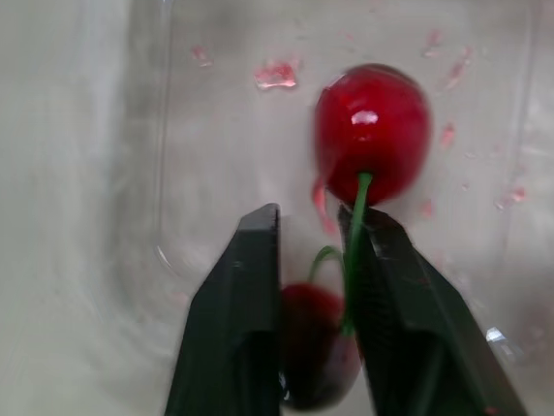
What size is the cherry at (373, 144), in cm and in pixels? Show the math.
Physical size ~ 3.6 cm
Edges: (373, 64), (373, 204)
Apparent size = 204 - 64 = 140 px
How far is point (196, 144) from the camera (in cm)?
10.7
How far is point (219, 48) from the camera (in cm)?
10.5
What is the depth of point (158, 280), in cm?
11.0
